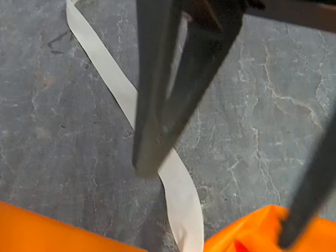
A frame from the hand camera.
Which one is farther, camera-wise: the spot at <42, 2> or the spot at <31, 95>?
Between the spot at <42, 2> and the spot at <31, 95>, the object deeper in the scene is the spot at <42, 2>.
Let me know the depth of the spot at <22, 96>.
The spot at <22, 96> appears at a camera distance of 0.396 metres.
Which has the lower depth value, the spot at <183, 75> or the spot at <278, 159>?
Measured from the camera, the closer of the spot at <183, 75> and the spot at <278, 159> is the spot at <183, 75>.
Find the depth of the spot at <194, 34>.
The depth of the spot at <194, 34> is 0.141 metres.
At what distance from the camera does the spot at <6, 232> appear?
Along the camera's viewing axis, the spot at <6, 232> is 0.202 metres out.
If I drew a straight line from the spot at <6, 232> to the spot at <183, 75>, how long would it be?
Measured point to point, the spot at <6, 232> and the spot at <183, 75> are 0.153 metres apart.
